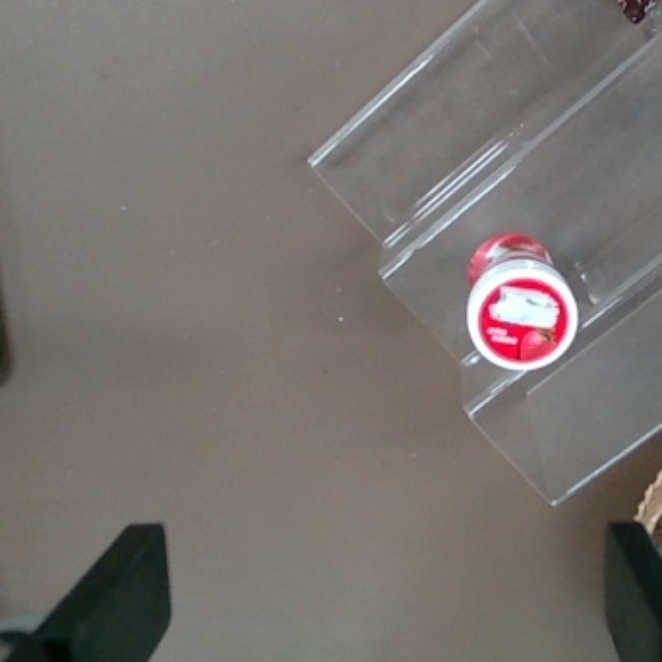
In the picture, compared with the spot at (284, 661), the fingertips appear higher.
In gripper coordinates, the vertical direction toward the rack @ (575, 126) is up.
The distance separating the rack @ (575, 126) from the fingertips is 32.9cm.
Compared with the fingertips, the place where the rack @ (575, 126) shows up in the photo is higher.
